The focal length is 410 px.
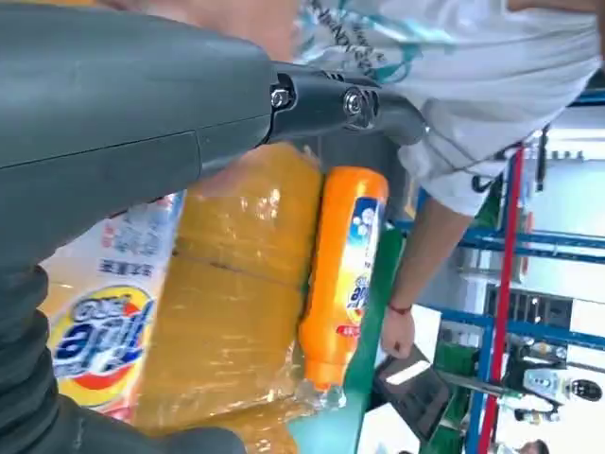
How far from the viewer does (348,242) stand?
45.2 centimetres

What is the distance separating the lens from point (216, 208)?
350 millimetres

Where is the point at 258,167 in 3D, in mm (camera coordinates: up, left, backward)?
(57, 42, -394)

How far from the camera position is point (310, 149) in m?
0.466

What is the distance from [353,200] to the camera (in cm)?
45.4

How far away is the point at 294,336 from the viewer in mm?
473

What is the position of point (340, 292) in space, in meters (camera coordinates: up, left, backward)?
(-0.073, -0.043, -0.449)

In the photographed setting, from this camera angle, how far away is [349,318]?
45.2 centimetres

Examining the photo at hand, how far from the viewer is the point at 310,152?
0.465 m

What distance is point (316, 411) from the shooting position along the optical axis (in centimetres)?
50.8

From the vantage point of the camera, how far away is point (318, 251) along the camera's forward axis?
0.468 meters
